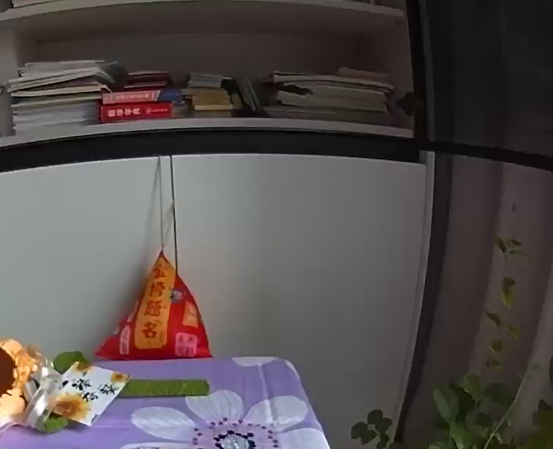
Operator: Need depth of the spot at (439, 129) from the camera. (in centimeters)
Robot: 91.3 cm
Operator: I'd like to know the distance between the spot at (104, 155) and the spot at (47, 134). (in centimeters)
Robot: 12.0 cm
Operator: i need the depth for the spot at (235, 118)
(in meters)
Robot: 0.848 m
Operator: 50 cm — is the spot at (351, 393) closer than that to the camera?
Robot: no
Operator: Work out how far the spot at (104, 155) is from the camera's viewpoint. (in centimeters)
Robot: 79.8 cm
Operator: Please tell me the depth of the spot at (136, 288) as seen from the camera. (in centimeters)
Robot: 83.5 cm
